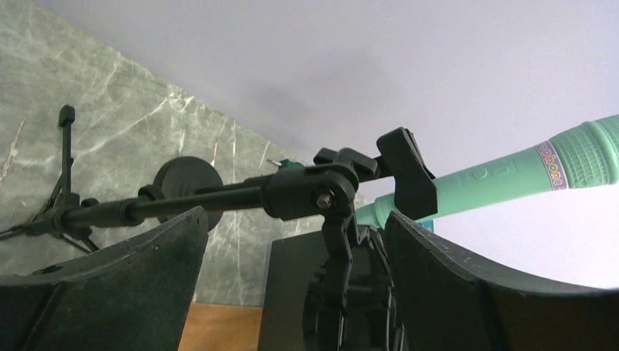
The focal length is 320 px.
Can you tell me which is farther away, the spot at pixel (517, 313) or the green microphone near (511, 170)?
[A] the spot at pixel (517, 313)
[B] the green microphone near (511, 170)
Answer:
B
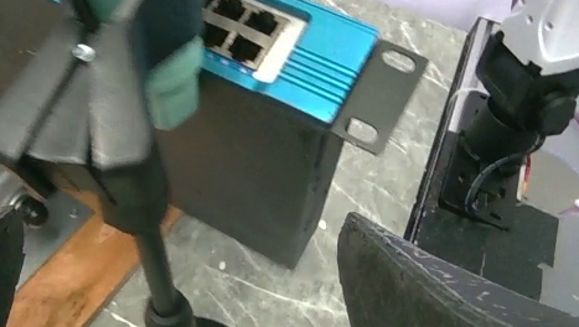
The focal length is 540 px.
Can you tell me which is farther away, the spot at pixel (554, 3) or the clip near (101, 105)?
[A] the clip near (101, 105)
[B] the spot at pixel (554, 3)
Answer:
B
